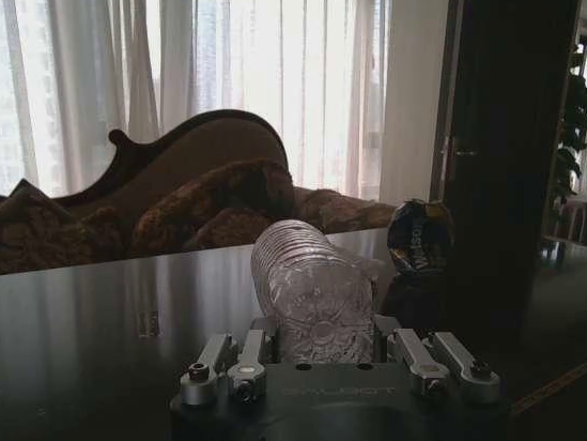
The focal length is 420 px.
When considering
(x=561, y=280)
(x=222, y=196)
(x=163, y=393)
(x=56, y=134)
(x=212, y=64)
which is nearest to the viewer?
(x=163, y=393)

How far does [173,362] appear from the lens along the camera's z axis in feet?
1.051

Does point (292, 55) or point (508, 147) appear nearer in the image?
point (508, 147)

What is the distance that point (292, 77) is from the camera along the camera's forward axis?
2774mm

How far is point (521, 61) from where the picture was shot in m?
2.277

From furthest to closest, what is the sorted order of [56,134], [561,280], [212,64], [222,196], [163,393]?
[212,64], [56,134], [222,196], [561,280], [163,393]

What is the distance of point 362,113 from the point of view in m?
3.172

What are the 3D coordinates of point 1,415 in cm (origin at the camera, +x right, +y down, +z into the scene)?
(-17.7, 11.9, 25.5)

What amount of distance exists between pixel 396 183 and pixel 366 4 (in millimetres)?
1385

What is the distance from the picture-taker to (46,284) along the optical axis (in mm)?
469

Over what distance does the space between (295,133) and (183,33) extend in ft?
3.009

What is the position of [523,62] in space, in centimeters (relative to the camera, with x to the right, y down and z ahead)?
(126.5, -86.9, 228.5)

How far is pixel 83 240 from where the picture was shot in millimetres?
1345

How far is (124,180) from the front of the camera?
67.91 inches

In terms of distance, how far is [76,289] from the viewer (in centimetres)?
46.0

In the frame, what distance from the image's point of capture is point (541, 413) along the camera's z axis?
343 millimetres

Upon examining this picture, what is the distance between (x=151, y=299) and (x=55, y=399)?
0.175 metres

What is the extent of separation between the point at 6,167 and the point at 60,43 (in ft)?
2.107

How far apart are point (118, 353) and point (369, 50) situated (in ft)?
10.360

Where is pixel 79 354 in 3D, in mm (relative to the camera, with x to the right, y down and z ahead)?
(-167, 105, 328)

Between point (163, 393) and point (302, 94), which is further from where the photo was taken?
point (302, 94)

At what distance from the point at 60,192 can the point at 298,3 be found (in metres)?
1.828

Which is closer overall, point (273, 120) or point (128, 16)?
point (128, 16)
